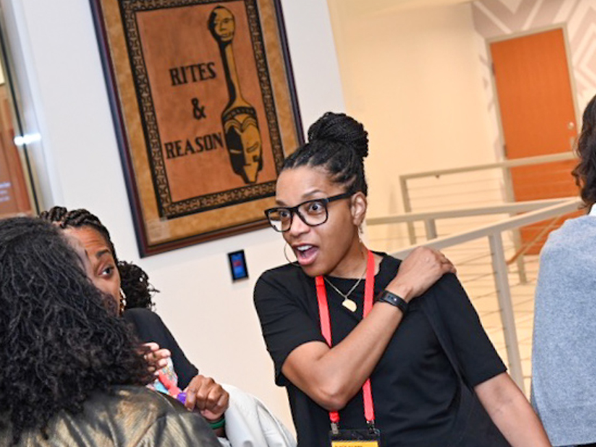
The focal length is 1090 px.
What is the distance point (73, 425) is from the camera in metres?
1.46

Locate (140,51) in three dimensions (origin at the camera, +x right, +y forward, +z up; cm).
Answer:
(-61, 423, 67)

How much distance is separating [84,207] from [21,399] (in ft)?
9.05

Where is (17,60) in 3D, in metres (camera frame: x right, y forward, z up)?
(-1.03, 4.04, 0.60)

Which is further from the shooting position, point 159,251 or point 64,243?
point 159,251

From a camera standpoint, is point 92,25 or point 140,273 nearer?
point 140,273

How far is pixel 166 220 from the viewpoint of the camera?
4273 mm

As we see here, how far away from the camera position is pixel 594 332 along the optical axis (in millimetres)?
2078

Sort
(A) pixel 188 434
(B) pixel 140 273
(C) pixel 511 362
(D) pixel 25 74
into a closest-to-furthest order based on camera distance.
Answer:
1. (A) pixel 188 434
2. (B) pixel 140 273
3. (D) pixel 25 74
4. (C) pixel 511 362

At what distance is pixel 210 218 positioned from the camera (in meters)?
4.39

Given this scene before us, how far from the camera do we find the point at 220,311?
441 cm

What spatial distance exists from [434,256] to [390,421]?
335 mm

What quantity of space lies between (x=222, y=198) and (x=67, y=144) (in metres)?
0.69

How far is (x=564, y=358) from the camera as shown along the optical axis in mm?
2129

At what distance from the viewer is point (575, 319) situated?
2102 millimetres

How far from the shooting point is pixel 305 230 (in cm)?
212

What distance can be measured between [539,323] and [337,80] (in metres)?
2.74

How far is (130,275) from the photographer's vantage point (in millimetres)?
2606

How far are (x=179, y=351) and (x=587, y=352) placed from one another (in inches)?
35.6

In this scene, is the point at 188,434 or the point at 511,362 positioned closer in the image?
the point at 188,434

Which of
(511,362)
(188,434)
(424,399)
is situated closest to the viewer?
(188,434)

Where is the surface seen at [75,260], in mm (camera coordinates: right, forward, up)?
(-319, 1556, -53)

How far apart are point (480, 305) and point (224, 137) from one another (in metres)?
4.70
